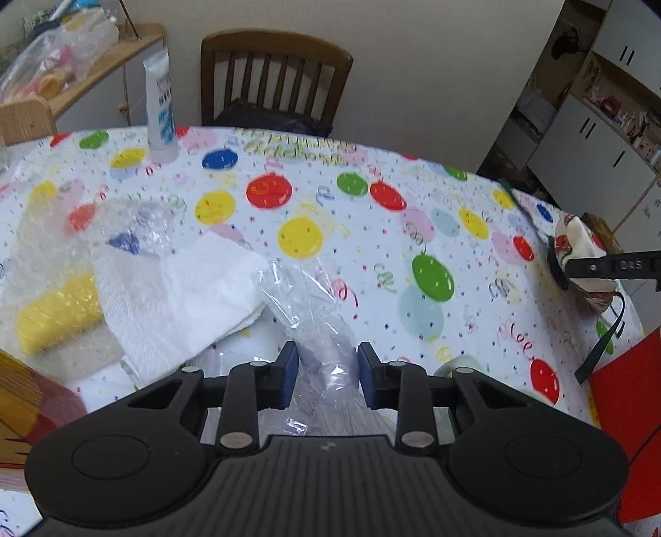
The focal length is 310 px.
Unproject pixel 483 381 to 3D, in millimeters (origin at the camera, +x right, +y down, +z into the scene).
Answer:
(48, 33, 83)

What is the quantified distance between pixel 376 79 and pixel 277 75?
12.71 inches

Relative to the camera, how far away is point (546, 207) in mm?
441

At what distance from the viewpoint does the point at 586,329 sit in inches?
11.31

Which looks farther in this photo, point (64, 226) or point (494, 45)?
point (494, 45)

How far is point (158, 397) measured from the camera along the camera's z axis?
0.244ft

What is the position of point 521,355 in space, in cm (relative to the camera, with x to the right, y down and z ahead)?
(18.0, 7.4, 24.2)

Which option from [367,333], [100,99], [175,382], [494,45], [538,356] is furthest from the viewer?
[494,45]

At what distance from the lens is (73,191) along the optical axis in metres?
0.23

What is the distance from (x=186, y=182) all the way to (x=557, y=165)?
8.360 ft

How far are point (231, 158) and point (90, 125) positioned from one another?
377 millimetres

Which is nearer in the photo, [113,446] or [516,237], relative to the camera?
[113,446]

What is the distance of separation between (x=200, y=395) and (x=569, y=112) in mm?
2710

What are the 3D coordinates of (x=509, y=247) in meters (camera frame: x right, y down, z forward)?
(0.222, -0.035, 0.333)

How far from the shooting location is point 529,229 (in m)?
0.37

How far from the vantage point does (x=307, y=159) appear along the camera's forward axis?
33.2 centimetres

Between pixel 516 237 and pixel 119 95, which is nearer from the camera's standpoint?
pixel 516 237

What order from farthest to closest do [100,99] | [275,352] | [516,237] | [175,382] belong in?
[100,99]
[516,237]
[275,352]
[175,382]

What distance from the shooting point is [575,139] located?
1570 millimetres

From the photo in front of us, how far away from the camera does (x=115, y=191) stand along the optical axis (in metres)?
0.25

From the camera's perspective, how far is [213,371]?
17.8 cm

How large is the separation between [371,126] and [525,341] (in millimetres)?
977

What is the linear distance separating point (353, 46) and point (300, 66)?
183 millimetres
